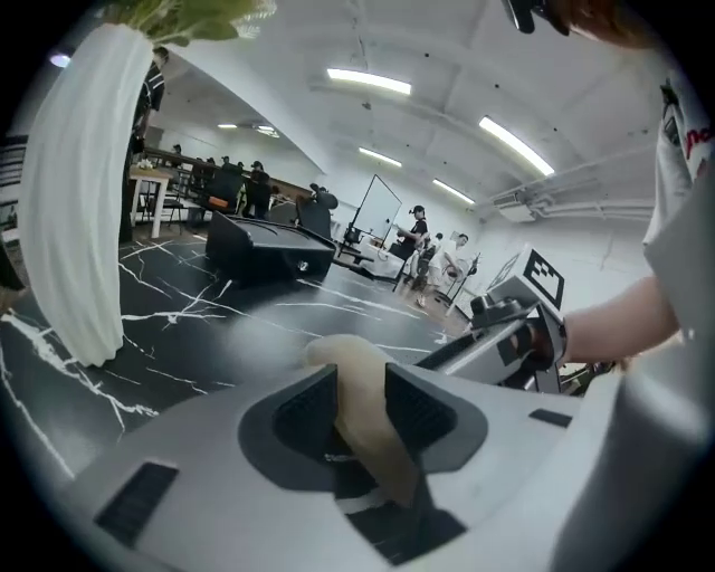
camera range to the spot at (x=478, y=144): 2.35m
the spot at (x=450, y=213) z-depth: 4.80m
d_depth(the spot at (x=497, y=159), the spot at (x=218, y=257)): 2.14m
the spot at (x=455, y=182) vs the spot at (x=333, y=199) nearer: the spot at (x=333, y=199)
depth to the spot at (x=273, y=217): 1.86m
